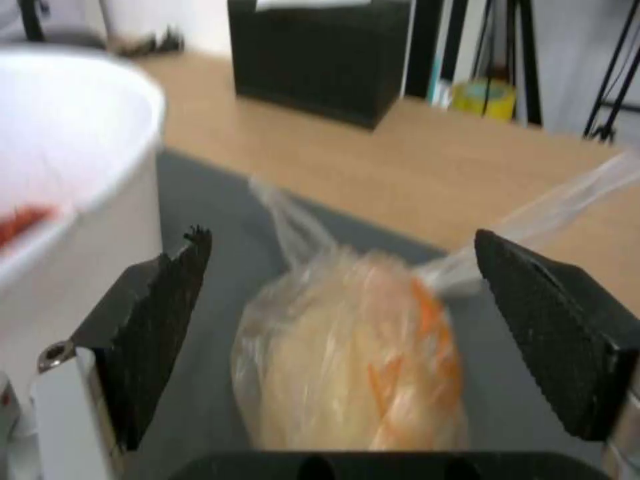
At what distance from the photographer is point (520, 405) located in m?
0.158

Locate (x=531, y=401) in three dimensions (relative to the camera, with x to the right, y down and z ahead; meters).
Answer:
(0.104, 0.061, 0.159)

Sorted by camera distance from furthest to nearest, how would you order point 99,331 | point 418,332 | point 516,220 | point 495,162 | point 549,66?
point 549,66 → point 495,162 → point 516,220 → point 418,332 → point 99,331

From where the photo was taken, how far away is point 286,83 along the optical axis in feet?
1.340

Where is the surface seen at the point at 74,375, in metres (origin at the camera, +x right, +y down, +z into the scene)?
(-0.050, 0.021, 0.064)

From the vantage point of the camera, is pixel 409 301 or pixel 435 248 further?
pixel 435 248

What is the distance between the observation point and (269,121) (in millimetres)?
391

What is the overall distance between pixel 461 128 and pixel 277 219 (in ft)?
0.835

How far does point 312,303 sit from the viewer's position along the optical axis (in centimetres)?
11.8

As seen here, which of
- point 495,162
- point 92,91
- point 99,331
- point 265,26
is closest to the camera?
point 99,331

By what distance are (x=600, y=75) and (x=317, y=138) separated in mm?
2572

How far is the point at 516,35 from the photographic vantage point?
2.022m

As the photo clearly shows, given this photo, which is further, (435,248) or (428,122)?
(428,122)

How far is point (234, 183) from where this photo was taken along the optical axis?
29.1cm

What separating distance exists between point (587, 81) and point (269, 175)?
8.668 feet

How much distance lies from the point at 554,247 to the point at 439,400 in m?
0.191

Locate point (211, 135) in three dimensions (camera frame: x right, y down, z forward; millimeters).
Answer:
(-123, -86, 362)

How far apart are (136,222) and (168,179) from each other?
16.6 cm

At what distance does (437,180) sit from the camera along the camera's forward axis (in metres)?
0.302

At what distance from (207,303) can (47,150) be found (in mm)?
148

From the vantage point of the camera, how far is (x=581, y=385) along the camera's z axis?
76mm

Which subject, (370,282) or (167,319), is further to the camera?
(370,282)

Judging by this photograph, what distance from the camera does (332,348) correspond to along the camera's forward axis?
4.20 inches
